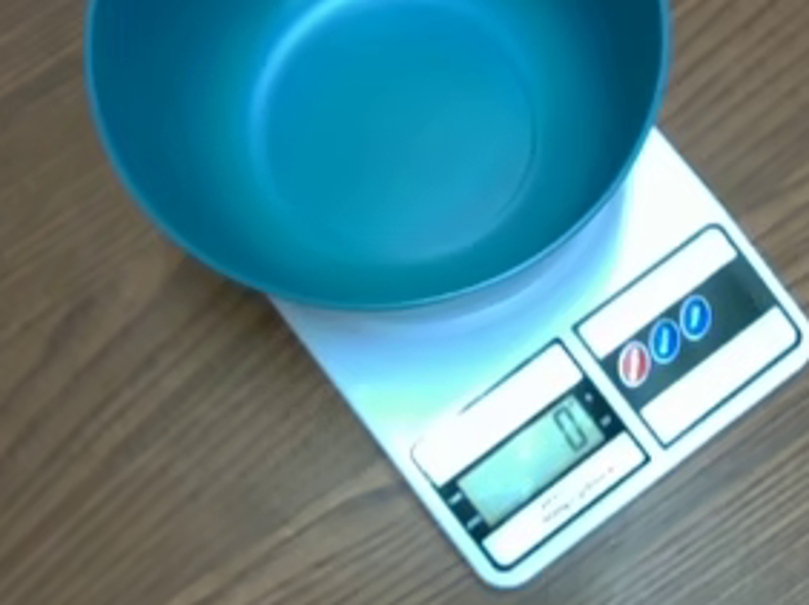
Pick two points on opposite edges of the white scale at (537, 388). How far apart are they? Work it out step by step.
Real span ≈ 15.2 cm
Opposite edges: (388, 452), (721, 207)
Span in pixels = √((721 - 388)² + (452 - 207)²) = 413 px
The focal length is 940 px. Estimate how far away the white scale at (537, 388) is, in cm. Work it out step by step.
Depth = focal length · real span / span in pixels = 940 · 15.2 / 413 = 34.6 cm
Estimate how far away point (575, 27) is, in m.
0.324
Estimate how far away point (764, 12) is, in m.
0.383
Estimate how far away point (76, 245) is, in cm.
36.4
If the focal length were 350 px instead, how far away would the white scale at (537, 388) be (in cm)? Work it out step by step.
Depth = focal length · real span / span in pixels = 350 · 15.2 / 413 = 12.9 cm
